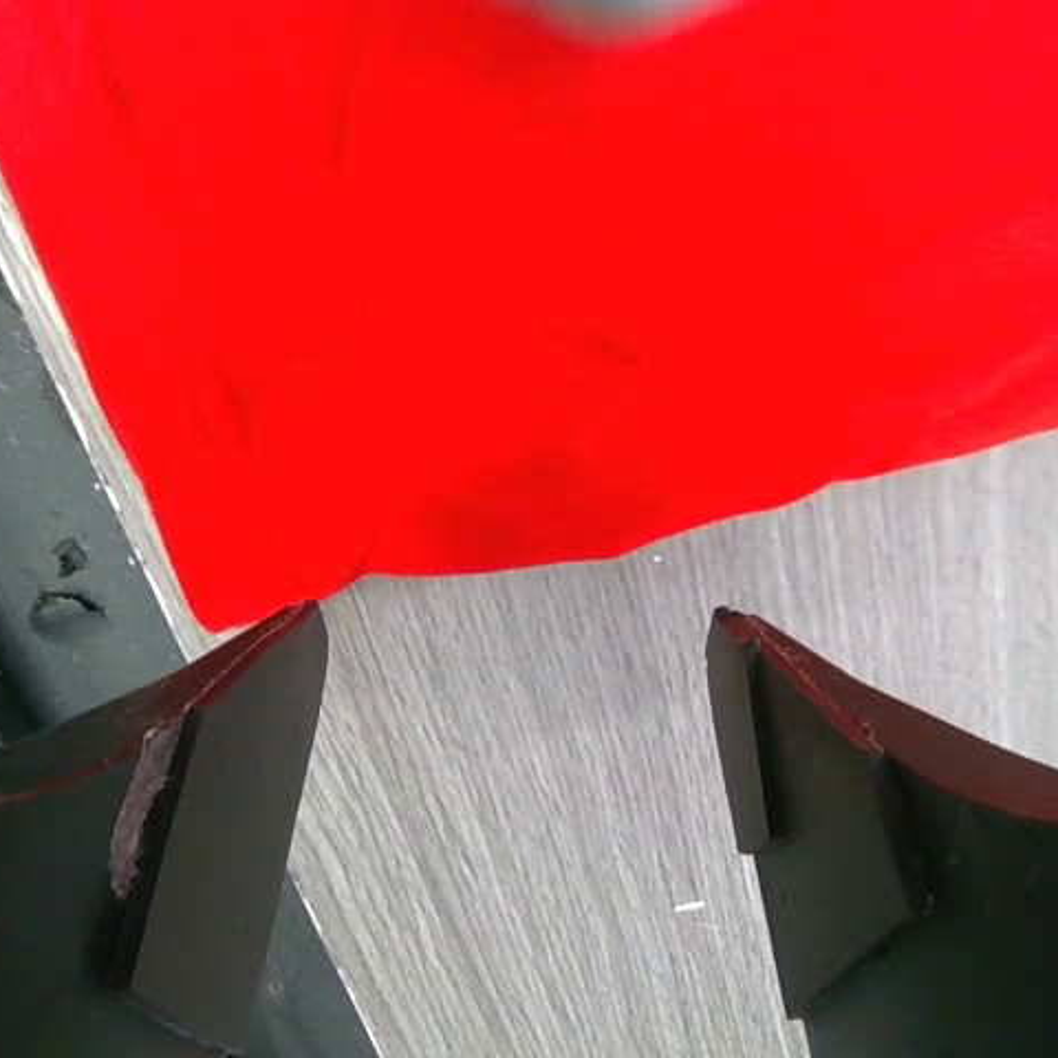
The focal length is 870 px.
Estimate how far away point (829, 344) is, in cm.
19.0
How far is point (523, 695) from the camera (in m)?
0.207
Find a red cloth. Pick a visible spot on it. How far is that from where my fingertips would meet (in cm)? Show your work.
Where the fingertips would meet: at (518, 632), depth ~ 14.9 cm
Red cloth: at (435, 285), depth ~ 16.7 cm
Ahead = object depth - fingertip depth = 16.7 - 14.9 = 1.8 cm
Right of the fingertips ~ -1.6 cm
Down from the fingertips ~ -6.5 cm
Distance = sqrt(ahead**2 + right**2 + down**2) = sqrt(1.8**2 + (-1.6)**2 + (-6.5)**2) = 6.9 cm
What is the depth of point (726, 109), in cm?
16.7
